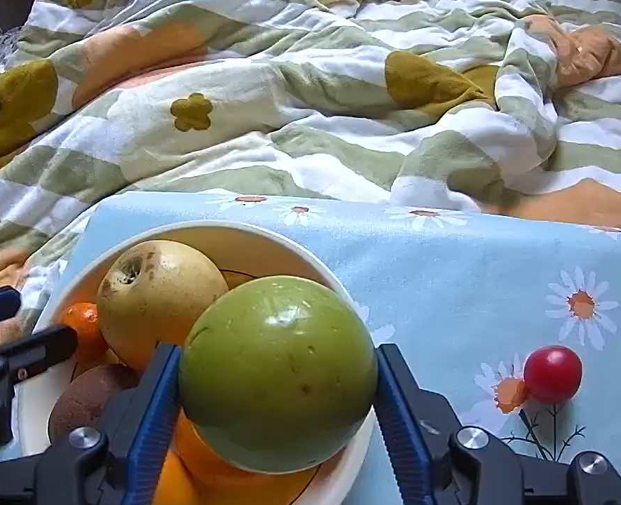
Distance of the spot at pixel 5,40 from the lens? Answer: 88.6 cm.
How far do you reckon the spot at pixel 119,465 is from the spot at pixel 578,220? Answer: 50.5 cm.
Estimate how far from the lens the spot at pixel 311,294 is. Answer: 11.0 cm.
